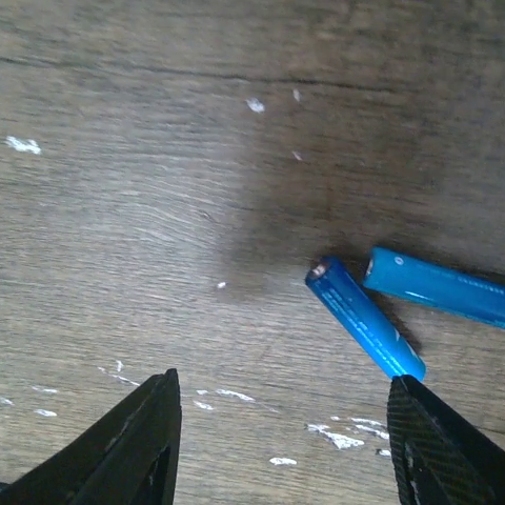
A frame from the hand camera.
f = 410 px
(1) The blue battery at (x=331, y=283): still ahead of the fingertips after they advance 0.03 m in the direction they face? Reply YES or NO.
Solution: NO.
(2) how much do we shift the wrist sideways to center the fingers on the blue battery at (x=331, y=283)
Solution: The horizontal offset in the image from the tool tip to the blue battery at (x=331, y=283) is 0.009 m to the right.
